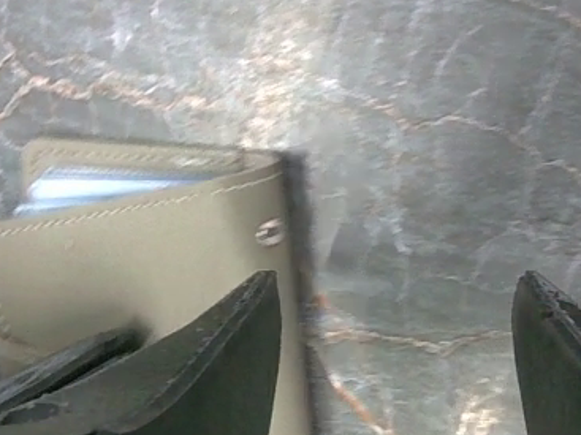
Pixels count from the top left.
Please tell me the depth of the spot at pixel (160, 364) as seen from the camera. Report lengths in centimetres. Around 9.8 centimetres.
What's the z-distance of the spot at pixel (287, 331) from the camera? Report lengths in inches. 7.0 inches from the camera.
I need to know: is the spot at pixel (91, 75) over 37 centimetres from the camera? no
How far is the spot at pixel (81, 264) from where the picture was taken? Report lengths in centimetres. About 18.7 centimetres from the camera.
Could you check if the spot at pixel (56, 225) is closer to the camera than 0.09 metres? no
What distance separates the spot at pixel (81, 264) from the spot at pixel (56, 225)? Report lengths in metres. It's about 0.012 metres.
